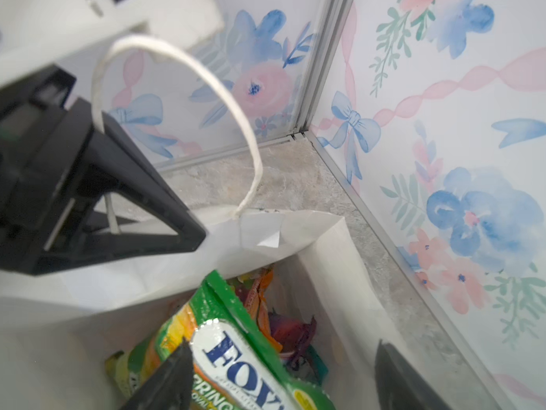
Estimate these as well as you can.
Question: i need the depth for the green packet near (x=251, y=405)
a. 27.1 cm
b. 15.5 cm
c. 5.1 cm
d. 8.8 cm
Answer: b

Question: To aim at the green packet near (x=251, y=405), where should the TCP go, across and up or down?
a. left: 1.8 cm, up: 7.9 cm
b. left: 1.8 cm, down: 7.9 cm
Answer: b

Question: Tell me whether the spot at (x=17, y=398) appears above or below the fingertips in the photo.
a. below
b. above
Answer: a

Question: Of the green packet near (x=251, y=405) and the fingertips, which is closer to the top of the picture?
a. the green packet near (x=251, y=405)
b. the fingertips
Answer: b

